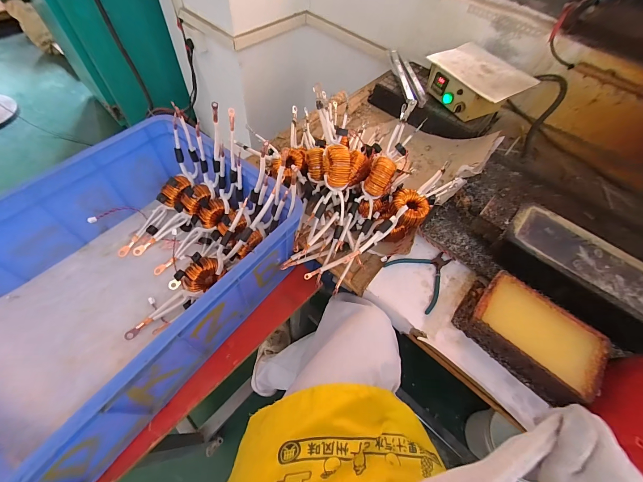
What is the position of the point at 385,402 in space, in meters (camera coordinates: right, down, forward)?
(0.102, 0.256, 0.453)

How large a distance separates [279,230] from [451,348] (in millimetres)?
379

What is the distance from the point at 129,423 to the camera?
464mm

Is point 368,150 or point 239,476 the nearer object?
point 239,476

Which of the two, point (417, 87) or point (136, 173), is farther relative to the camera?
point (417, 87)

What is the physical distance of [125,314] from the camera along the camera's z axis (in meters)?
0.571

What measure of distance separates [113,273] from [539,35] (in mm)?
1246

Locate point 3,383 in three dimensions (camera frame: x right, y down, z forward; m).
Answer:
(-0.536, 0.240, 0.481)

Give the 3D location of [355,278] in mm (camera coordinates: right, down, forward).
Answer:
(74, 81, 615)

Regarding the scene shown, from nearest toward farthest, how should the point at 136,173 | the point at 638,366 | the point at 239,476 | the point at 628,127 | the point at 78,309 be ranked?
the point at 239,476
the point at 638,366
the point at 78,309
the point at 136,173
the point at 628,127

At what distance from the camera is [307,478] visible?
1.161ft

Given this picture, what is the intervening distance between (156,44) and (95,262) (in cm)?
130.2

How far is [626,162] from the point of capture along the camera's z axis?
33.58 inches

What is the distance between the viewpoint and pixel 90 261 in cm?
62.4

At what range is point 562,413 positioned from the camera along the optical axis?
0.271m

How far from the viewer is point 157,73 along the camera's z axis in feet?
4.835

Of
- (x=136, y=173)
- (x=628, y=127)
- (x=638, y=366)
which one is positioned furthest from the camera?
(x=628, y=127)

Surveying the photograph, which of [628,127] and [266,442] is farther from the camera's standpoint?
[628,127]

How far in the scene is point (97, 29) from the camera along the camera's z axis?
1209 mm

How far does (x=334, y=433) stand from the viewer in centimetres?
39.5

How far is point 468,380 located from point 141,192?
31.31 inches

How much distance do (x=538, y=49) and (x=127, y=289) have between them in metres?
1.223

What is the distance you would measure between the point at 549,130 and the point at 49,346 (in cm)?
139.9
